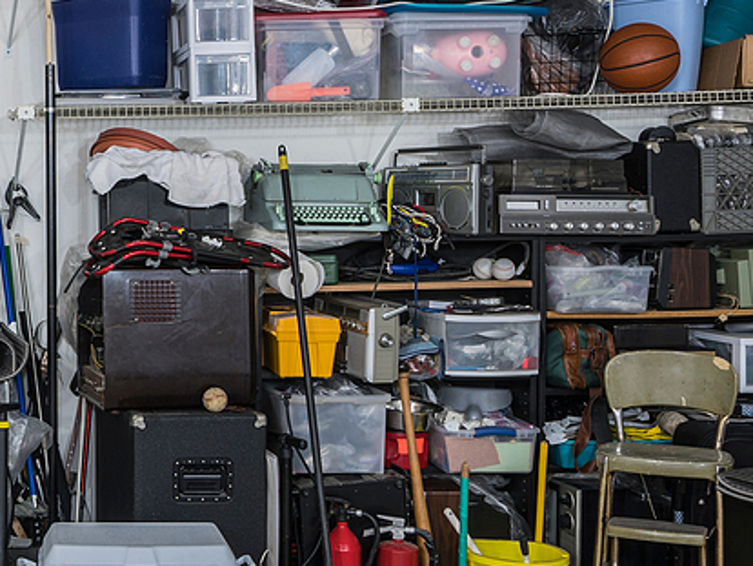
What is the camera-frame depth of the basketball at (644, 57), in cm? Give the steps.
Opposite edges: (599, 59), (680, 59)
Actual size parallel to the image plane: about 30.1 cm
Size in pixels = 680 - 599 = 81 px
Focal length: about 1450 px
Depth = focal length * actual size / size in pixels = 1450 * 30.1 / 81 = 538.8 cm
